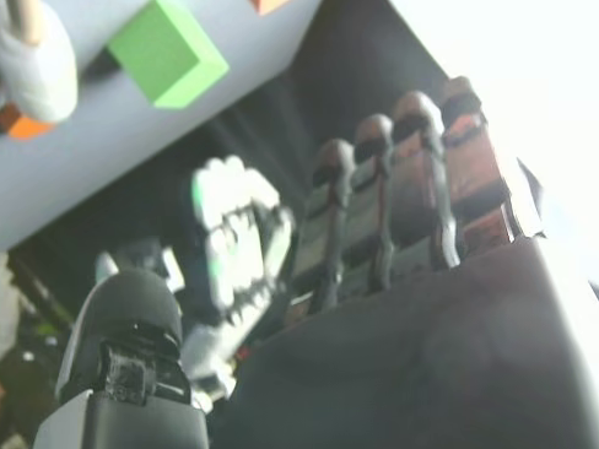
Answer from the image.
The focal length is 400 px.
Does the spot at (160, 47) or the spot at (154, 180) sit farther from the camera?
a. the spot at (160, 47)
b. the spot at (154, 180)

b.

The spot at (286, 165) is how far from the camera?
a. 33.5 in
b. 16.1 in

a.

Which is the more faraway one, the spot at (291, 162) or the spot at (172, 39)?
a. the spot at (291, 162)
b. the spot at (172, 39)

a.

please estimate depth for the spot at (301, 134)
a. 33.7 in
b. 70.9 in
c. 149.1 in
d. 16.0 in

a.

